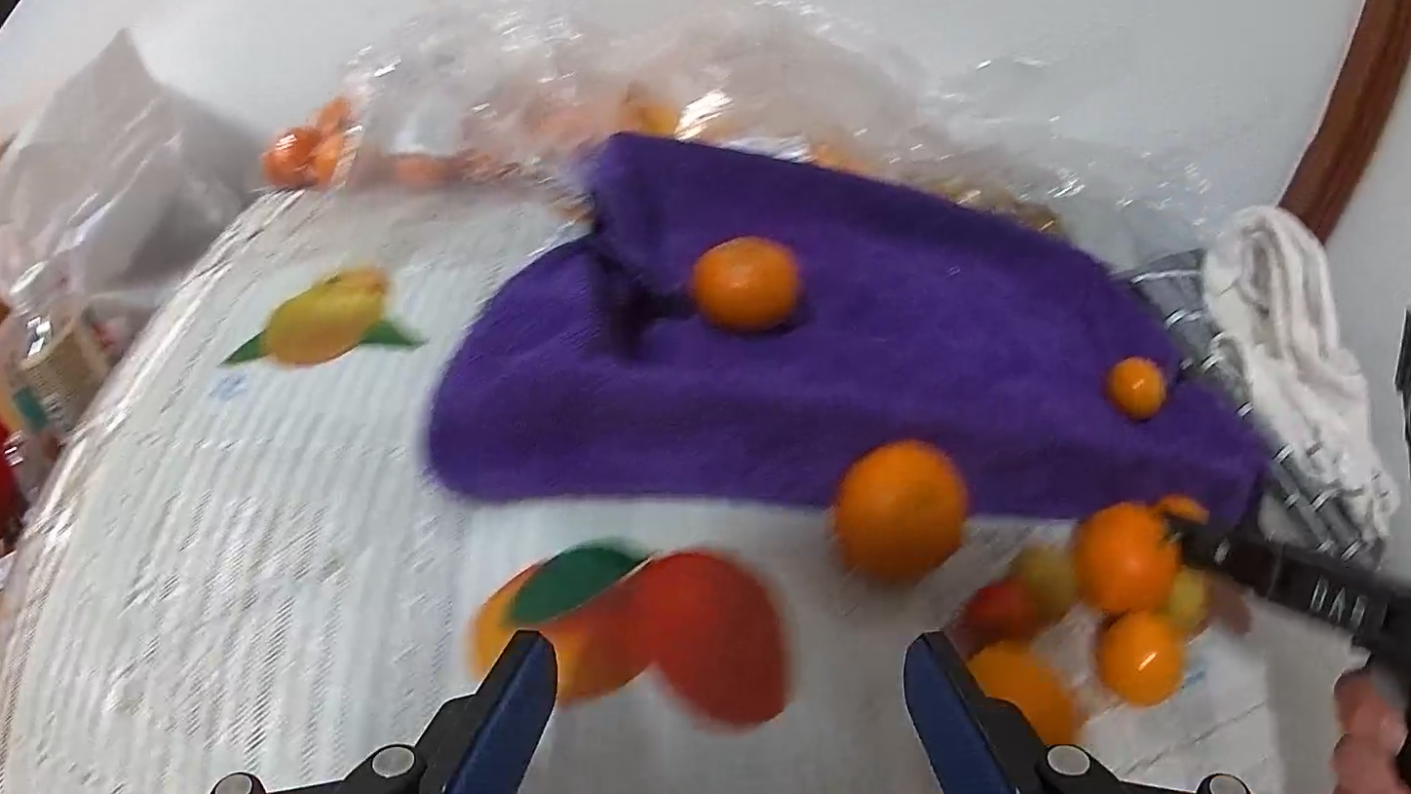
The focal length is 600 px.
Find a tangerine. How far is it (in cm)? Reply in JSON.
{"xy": [1123, 549], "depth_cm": 17.1}
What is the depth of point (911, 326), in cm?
26.8
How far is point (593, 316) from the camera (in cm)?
16.6
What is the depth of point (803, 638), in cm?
15.9
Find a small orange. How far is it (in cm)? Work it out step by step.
Position in the image: (743, 285)
Opposite edges: (689, 284), (800, 284)
Span in the image = 800 − 689 = 111 px
Real span ≈ 4.3 cm
Distance from the camera = focal length × real span / span in the image = 600 × 4.3 / 111 = 23.2 cm
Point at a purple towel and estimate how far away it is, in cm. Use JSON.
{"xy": [961, 329], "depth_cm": 28.2}
